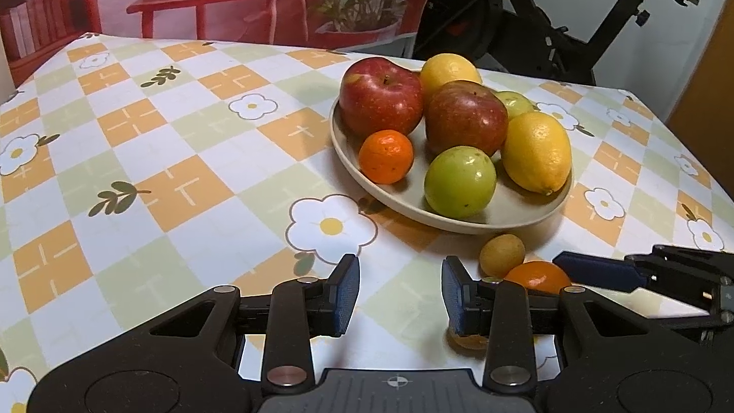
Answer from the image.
Q: How wide should I open the fingers to get around the small orange at column 385, row 155?
A: 3.6 centimetres
Q: Hey, which is nearer the camera, the exercise bike or the small orange at column 385, row 155?
A: The small orange
Q: i need the depth for the beige plate
A: 27.0 centimetres
